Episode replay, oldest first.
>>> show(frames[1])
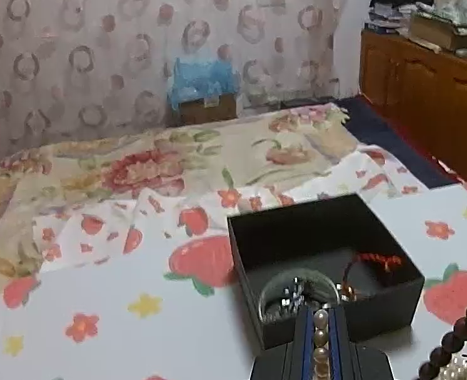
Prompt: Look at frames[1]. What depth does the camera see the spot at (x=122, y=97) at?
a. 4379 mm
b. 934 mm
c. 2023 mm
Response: c. 2023 mm

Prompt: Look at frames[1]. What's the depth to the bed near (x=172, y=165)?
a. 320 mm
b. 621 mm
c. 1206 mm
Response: c. 1206 mm

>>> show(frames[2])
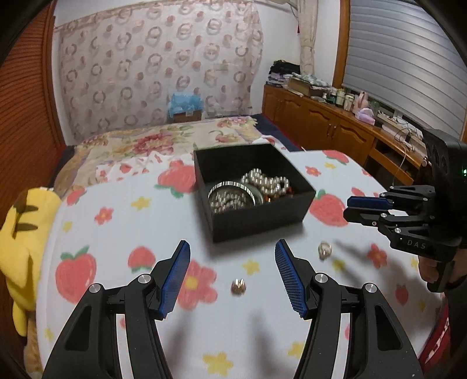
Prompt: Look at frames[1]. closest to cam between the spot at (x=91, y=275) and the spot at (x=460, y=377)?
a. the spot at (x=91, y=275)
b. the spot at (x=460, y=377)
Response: b. the spot at (x=460, y=377)

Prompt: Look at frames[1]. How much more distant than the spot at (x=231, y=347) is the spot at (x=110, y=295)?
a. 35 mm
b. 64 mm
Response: b. 64 mm

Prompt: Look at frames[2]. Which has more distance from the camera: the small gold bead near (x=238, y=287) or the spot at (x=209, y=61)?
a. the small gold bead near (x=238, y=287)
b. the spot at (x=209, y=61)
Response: b. the spot at (x=209, y=61)

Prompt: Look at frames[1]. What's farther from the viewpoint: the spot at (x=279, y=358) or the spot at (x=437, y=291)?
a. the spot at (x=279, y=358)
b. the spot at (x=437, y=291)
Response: b. the spot at (x=437, y=291)

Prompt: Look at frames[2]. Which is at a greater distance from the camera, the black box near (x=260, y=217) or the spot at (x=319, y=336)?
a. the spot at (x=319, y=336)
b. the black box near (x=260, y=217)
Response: b. the black box near (x=260, y=217)

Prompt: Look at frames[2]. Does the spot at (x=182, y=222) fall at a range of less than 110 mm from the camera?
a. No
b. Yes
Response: a. No

